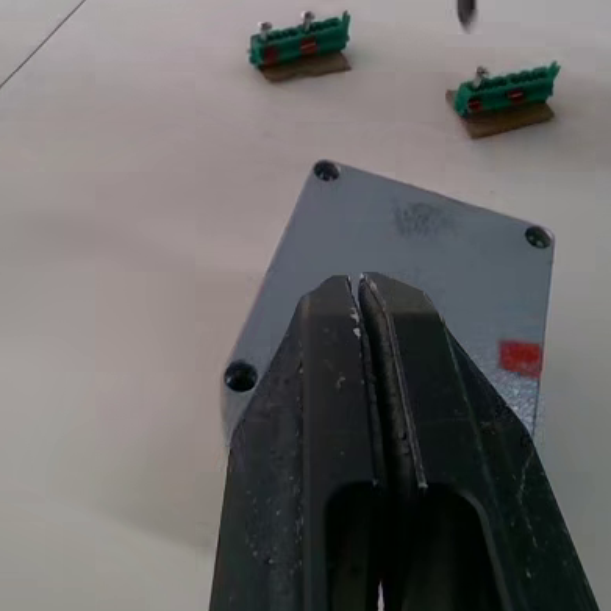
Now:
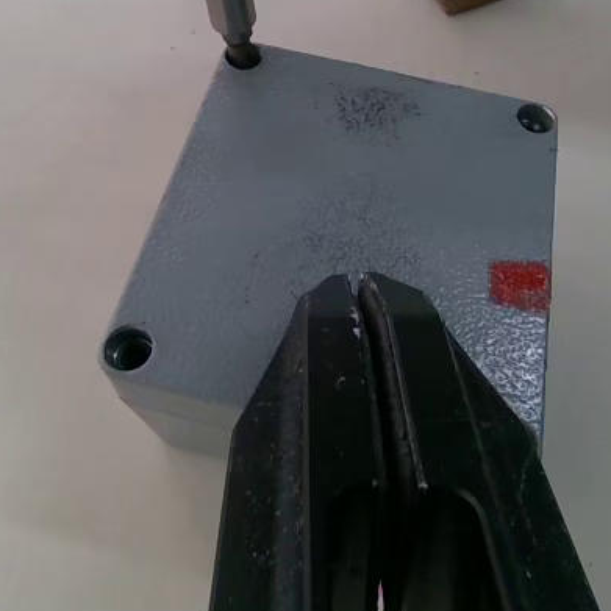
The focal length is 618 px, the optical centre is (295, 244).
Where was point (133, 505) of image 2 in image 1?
[206, 509]
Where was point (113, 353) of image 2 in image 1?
[228, 379]
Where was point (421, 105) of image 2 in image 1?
[454, 219]
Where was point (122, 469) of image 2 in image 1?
[199, 480]
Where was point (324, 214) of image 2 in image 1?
hidden
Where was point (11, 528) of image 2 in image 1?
[110, 518]
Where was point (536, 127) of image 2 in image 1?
[539, 243]
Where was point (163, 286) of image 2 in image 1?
[267, 334]
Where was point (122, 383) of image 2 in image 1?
[237, 400]
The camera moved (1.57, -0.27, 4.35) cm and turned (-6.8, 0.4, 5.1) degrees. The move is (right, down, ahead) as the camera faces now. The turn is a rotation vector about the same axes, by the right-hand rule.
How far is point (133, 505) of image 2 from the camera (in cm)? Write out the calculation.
In image 1: (206, 509)
Lens distortion: small
Corrected for the turn = (206, 509) rotated by (6.8, -0.4, -5.1) degrees = (225, 433)
Shift in x = 225 − 133 = 92 px
Pixels from centre = 225 − 295 = -70 px
Depth = (focal length × move right − pixels from centre × move ahead) / shift = (618 × 1.57 − (-70) × 4.35) / 92 = (970.26 − (-304.5)) / 92 = 1274.76 / 92 = 13.9 cm
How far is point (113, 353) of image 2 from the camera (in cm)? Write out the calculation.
In image 1: (228, 379)
Lens distortion: small
Corrected for the turn = (228, 379) rotated by (6.8, -0.4, -5.1) degrees = (234, 309)
Shift in x = 234 − 113 = 121 px
Pixels from centre = 234 − 295 = -61 px
Depth = (focal length × move right − pixels from centre × move ahead) / shift = (618 × 1.57 − (-61) × 4.35) / 121 = (970.26 − (-265.35)) / 121 = 1235.61 / 121 = 10.2 cm
